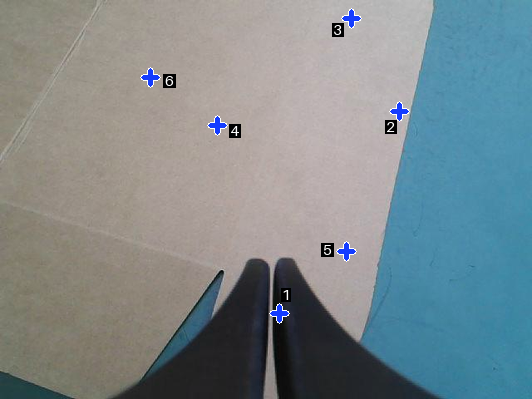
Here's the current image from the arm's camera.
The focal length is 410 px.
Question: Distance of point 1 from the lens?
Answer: 0.097 m

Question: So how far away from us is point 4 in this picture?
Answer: 0.293 m

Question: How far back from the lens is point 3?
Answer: 0.360 m

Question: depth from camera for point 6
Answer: 0.308 m

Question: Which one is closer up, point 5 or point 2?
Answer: Point 5

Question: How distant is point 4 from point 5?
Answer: 0.125 m

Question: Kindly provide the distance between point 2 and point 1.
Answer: 0.251 m

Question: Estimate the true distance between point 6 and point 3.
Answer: 0.180 m

